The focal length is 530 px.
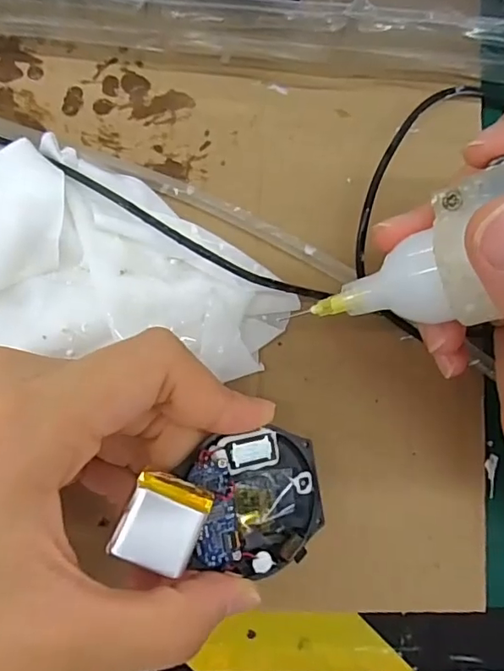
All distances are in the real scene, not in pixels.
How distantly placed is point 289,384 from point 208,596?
0.265 feet

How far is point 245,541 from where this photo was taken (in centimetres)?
15.3

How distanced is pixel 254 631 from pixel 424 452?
8.9cm

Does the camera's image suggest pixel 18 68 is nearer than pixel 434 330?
No

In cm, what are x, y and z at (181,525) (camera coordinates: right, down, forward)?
(-1.8, 4.9, 13.8)

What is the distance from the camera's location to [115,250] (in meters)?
0.178

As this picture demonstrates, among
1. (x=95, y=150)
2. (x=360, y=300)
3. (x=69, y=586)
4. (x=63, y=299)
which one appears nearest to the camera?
(x=69, y=586)

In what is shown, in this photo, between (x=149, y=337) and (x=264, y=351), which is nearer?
(x=149, y=337)

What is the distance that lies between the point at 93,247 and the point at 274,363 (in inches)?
2.97

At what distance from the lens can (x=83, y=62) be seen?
0.200 meters

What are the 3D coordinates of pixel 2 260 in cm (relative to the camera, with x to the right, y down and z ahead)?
(-7.8, -2.4, 16.7)

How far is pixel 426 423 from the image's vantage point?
198 millimetres

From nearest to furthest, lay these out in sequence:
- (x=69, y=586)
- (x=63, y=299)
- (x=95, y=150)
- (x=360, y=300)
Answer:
1. (x=69, y=586)
2. (x=360, y=300)
3. (x=63, y=299)
4. (x=95, y=150)

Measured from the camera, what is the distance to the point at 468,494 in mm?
197

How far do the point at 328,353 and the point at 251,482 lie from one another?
0.063 metres

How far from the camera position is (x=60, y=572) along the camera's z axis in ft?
0.397

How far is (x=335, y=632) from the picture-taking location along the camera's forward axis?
7.54 inches

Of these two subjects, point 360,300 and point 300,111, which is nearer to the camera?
point 360,300

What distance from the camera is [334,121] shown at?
208mm

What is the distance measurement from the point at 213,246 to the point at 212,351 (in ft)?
0.118

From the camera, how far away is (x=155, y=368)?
0.128m

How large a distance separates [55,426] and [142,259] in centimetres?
8.4

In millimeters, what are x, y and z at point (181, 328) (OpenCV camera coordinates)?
(-23, -2, 177)
